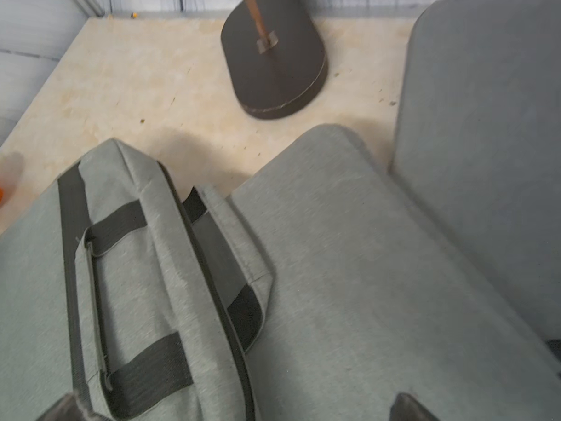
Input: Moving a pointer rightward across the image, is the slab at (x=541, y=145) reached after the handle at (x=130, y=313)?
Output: yes
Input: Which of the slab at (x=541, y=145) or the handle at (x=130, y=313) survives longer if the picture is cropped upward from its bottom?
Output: the slab
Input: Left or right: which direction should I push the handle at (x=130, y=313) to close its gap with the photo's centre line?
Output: right
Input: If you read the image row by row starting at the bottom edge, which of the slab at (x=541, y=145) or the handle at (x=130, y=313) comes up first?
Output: the handle
